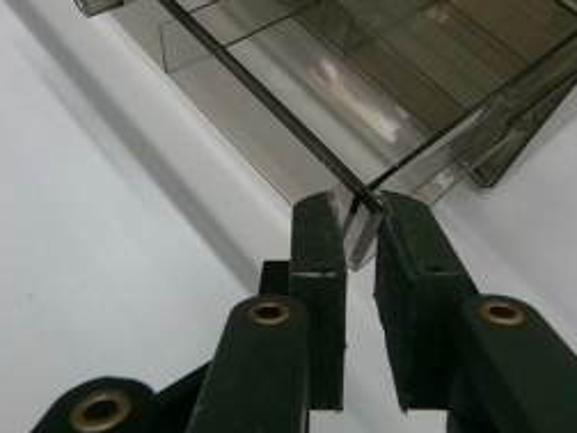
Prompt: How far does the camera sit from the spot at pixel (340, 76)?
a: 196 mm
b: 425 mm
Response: a: 196 mm

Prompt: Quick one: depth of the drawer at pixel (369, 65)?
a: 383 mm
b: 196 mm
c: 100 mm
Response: b: 196 mm

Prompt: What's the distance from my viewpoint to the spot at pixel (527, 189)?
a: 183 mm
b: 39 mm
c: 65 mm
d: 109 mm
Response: a: 183 mm

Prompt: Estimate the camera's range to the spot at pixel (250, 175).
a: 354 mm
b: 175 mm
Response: b: 175 mm

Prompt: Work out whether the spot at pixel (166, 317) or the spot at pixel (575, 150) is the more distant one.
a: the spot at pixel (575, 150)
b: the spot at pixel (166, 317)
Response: a: the spot at pixel (575, 150)

